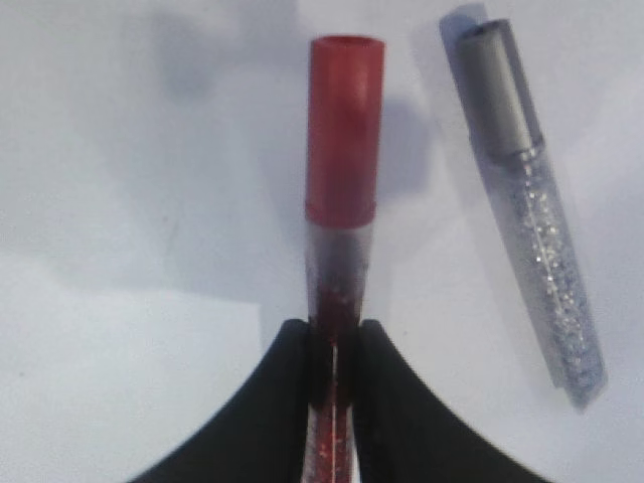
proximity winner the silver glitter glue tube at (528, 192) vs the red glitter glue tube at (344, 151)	red glitter glue tube
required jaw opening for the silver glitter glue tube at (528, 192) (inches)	0.7
